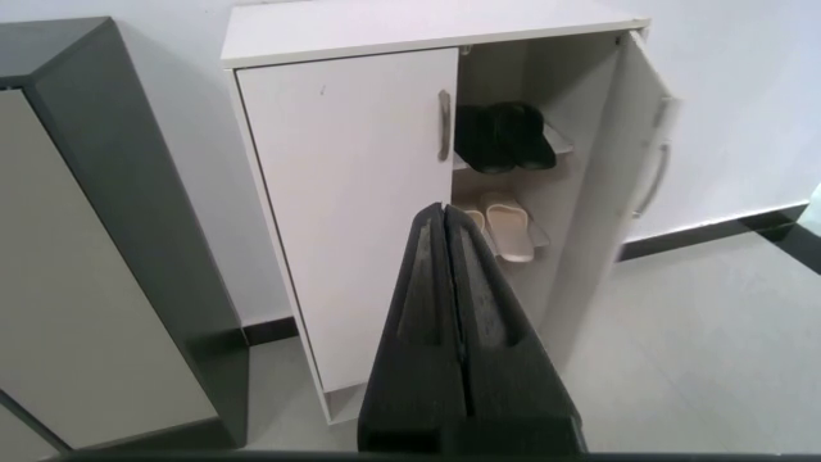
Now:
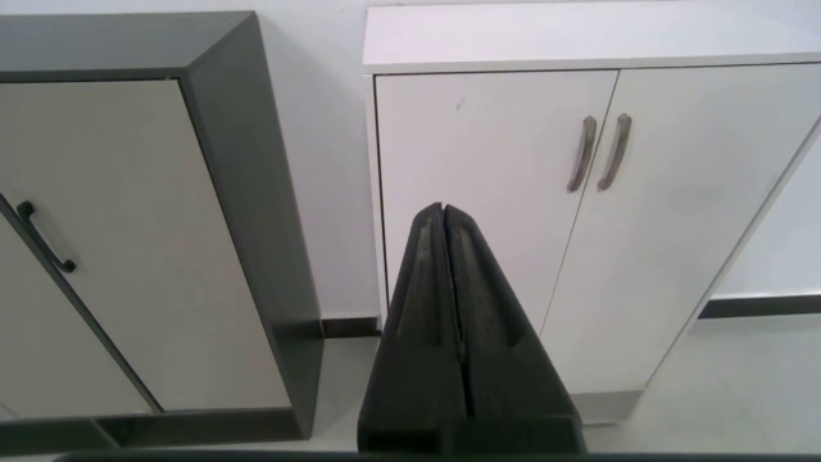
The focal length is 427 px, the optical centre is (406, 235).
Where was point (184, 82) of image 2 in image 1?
[29, 91]
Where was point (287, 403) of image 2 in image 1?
[213, 413]
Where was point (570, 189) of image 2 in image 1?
[440, 158]
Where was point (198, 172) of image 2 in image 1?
[65, 184]
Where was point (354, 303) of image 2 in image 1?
[270, 305]
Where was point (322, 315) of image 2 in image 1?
[242, 322]
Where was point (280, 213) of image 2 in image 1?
[174, 222]
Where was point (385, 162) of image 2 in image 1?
[262, 152]
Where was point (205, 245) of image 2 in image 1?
[89, 260]
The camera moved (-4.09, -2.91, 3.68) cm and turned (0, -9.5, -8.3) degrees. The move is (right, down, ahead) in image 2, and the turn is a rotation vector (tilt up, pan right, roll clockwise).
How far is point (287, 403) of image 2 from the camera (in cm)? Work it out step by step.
In image 1: (213, 413)
Lens distortion: small
With the camera's turn undone = (213, 413) rotated by (0, 9.5, 8.3) degrees = (271, 379)
Parallax in y = 379 - 403 = -24 px
Pixels from centre = 379 - 235 = 144 px
Depth = (focal length * move down - pixels from centre * move ahead) / parallax = (427 * (-2.91) - 144 * 3.68) / (-24) = (-1242.57 - 529.92) / (-24) = -1772.49 / (-24) = 73.9 cm
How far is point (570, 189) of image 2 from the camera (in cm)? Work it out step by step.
In image 1: (440, 158)
Lens distortion: small
With the camera's turn undone = (440, 158) rotated by (0, 9.5, 8.3) degrees = (524, 167)
Parallax in x = 524 - 570 = -46 px
Pixels from centre = 524 - 406 = 118 px
Depth = (focal length * move right - pixels from centre * move ahead) / parallax = (427 * (-4.09) - 118 * 3.68) / (-46) = (-1746.43 - 434.24) / (-46) = -2180.67 / (-46) = 47.4 cm
